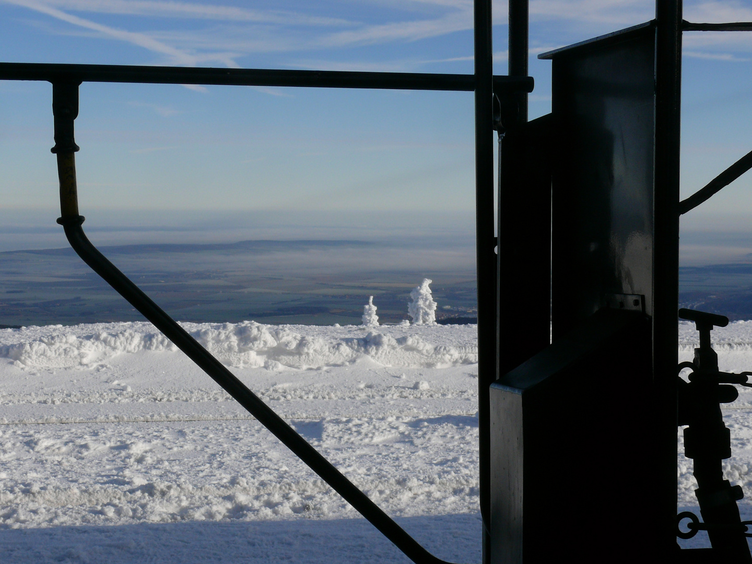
Prompt: How much does the yellow painted pipe section at x=68, y=184 measure along its longest side, in feet?
Response: roughly 0.4 feet

Prompt: Longest visible extent of the valve handle at x=703, y=318, in feet?
Response: roughly 0.3 feet

